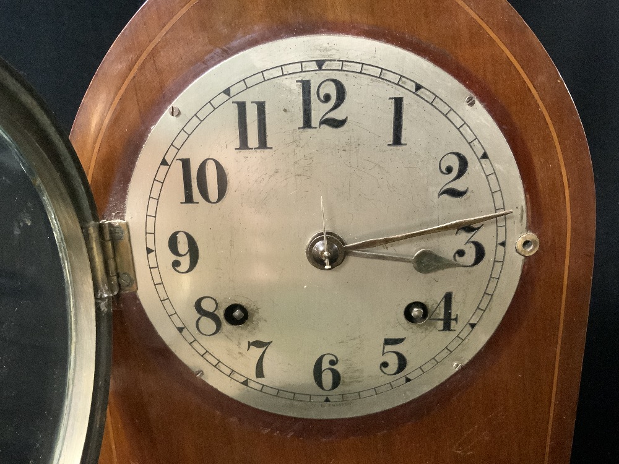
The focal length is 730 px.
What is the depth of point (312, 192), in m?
0.288
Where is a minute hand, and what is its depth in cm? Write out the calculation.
Position in the image: (423, 232)
Opposite edges: (344, 248), (512, 211)
Span in pixels = √((512 − 344)² + (248 − 211)²) = 172 px
Real span ≈ 6.7 cm
Depth = focal length × real span / span in pixels = 730 × 6.7 / 172 = 28.4 cm
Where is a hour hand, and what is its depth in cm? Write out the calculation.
Position in the image: (418, 260)
Opposite edges: (346, 252), (466, 265)
Span in pixels = √((466 − 346)² + (265 − 252)²) = 121 px
Real span ≈ 4.8 cm
Depth = focal length × real span / span in pixels = 730 × 4.8 / 121 = 29.0 cm
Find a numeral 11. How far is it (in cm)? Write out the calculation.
Position in the image: (244, 125)
Opposite edges: (251, 102), (254, 149)
Span in pixels = √((254 − 251)² + (149 − 102)²) = 47 px
Real span ≈ 1.8 cm
Depth = focal length × real span / span in pixels = 730 × 1.8 / 47 = 28.0 cm
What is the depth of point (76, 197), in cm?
27.6
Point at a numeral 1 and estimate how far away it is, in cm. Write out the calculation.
Position in the image: (397, 120)
Opposite edges: (397, 146), (398, 96)
Span in pixels = √((398 − 397)² + (146 − 96)²) = 50 px
Real span ≈ 1.9 cm
Depth = focal length × real span / span in pixels = 730 × 1.9 / 50 = 27.7 cm
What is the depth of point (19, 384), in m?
0.289
